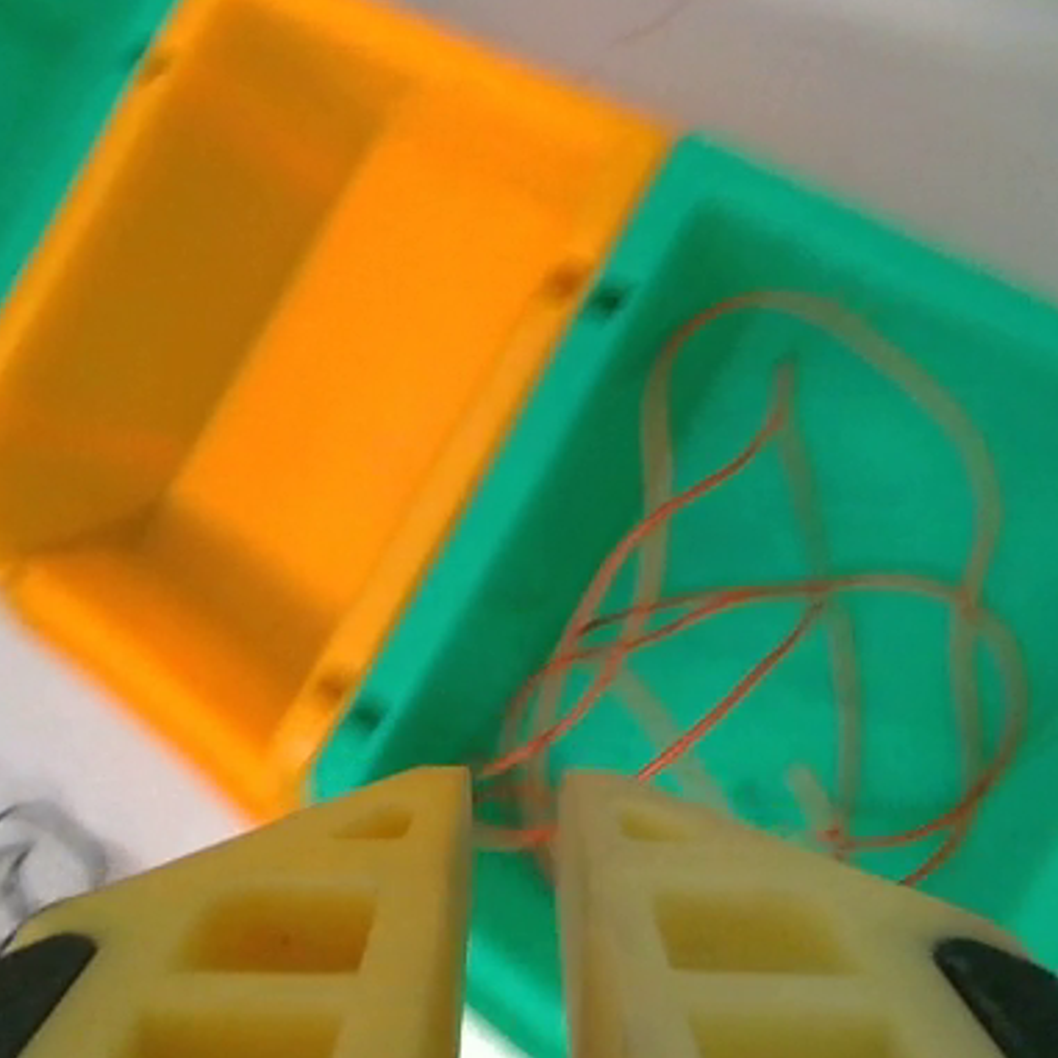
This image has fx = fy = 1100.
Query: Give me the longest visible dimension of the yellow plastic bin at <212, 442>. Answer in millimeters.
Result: 171
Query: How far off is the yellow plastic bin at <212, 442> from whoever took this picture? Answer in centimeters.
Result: 31.3
